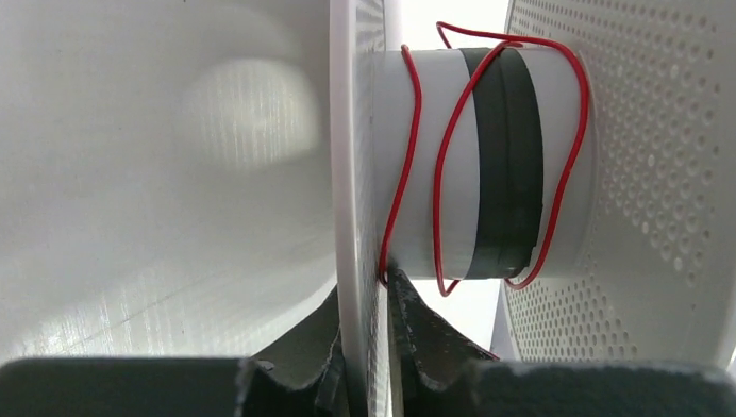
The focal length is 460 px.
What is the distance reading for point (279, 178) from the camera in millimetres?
197

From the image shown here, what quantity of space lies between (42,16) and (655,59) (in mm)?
152

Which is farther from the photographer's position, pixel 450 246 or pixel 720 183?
pixel 450 246

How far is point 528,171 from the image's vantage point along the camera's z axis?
0.146 m

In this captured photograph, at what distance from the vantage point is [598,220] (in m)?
0.143

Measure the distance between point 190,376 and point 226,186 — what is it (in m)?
0.144

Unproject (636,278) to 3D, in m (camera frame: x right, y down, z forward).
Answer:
(0.075, 0.019, 0.125)

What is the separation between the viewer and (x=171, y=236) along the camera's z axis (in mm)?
152

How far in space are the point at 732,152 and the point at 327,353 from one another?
0.317ft

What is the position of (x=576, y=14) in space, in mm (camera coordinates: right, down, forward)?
(71, -66, 156)

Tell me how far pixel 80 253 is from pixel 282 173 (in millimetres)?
88

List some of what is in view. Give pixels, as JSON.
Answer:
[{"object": "thin red cable", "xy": [438, 185]}]

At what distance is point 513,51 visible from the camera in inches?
6.23

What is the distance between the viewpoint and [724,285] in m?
0.099

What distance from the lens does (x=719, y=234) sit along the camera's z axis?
10.1 centimetres

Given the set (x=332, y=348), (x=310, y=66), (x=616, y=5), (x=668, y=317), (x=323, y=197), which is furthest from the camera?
(x=323, y=197)

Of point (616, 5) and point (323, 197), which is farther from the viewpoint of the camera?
point (323, 197)

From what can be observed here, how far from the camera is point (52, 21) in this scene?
111 mm
